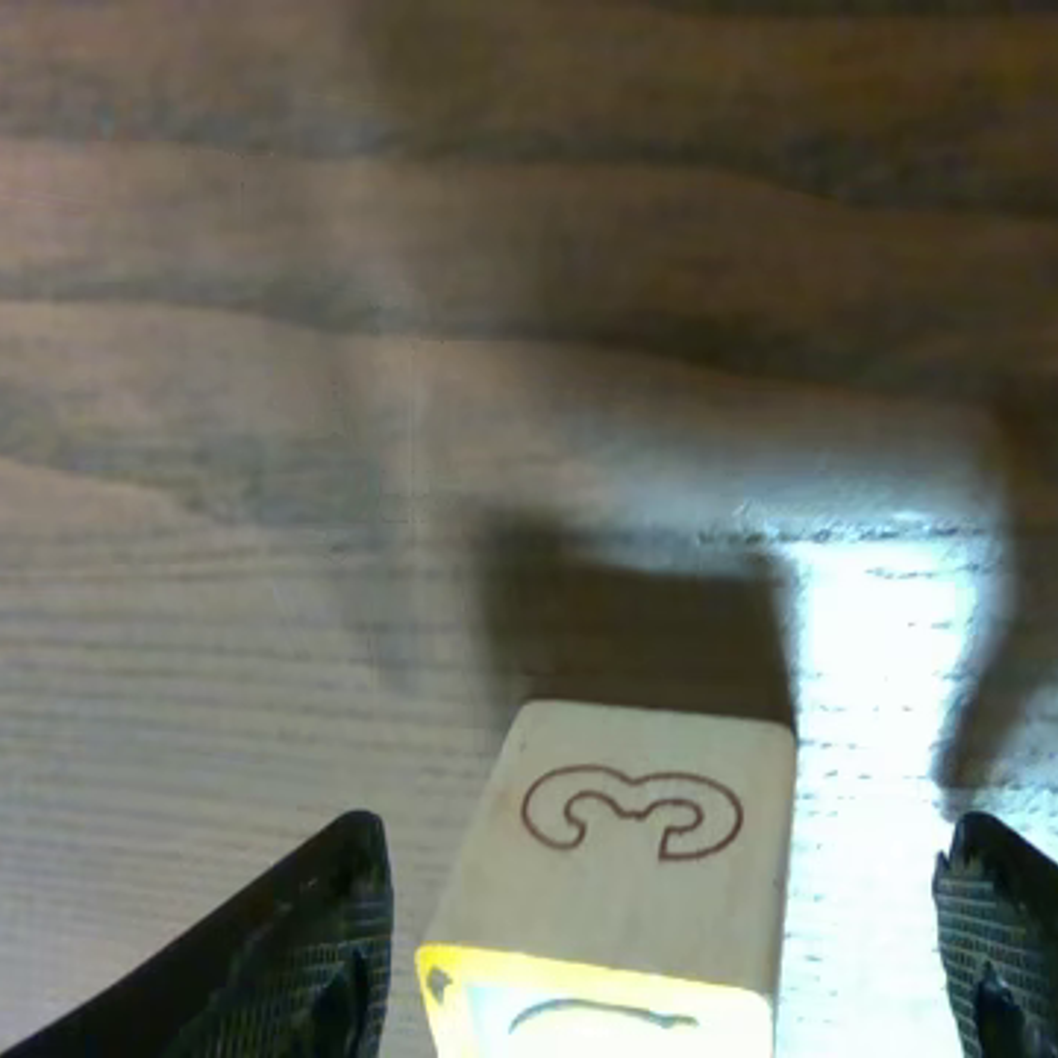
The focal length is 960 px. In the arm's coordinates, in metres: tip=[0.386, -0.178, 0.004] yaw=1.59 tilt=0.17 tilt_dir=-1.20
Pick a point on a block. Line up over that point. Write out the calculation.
Block: at (601, 953)
Going straight down, the gripper lands at: (646, 867)
Gap right in the picture ≈ -0.001 m
Gap up in the picture ≈ 0.008 m, after correcting for the viewing angle (in raw pixels, the point is below the landing spot)
Picture right, in the arm's axes = (cos(yaw), sin(yaw)) = (cos(1.59), sin(1.59)) = (-0.019, 1.000)
Picture up, in the arm's axes = (-sin(yaw), cos(yaw)) = (-1.000, -0.019)
Move = gap right * picture right + gap up * picture up = -0.001 * (-0.019, 1.000) + 0.008 * (-1.000, -0.019) = (-0.008, -0.001) m
New position = tip + move = (0.386, -0.178) + (-0.008, -0.001) = (0.378, -0.179) m
Distance to move = sqrt((-0.008)^2 + (-0.001)^2) = 0.008 m
Lined up before moving (within 0.02 m)? 0.008 < 0.02, so yes
